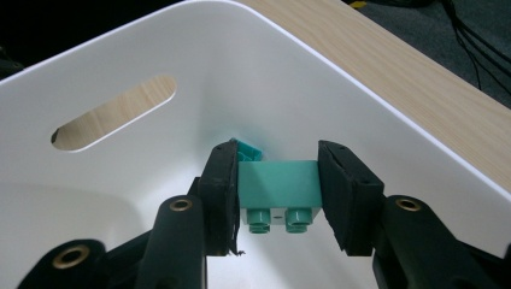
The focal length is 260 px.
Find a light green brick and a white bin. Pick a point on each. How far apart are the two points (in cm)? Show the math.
Light green brick: at (277, 183), depth ~ 9.5 cm
White bin: at (383, 105), depth ~ 10.7 cm
Offset in the image plane ~ 5.4 cm
Depth offset = 10.7 - 9.5 = 1.2 cm
Total distance = sqrt(offset in the image plane**2 + depth offset**2) = sqrt(5.4**2 + 1.2**2) = 5.5 cm
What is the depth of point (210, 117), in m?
0.228
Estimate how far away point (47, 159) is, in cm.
15.9
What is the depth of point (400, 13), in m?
1.325
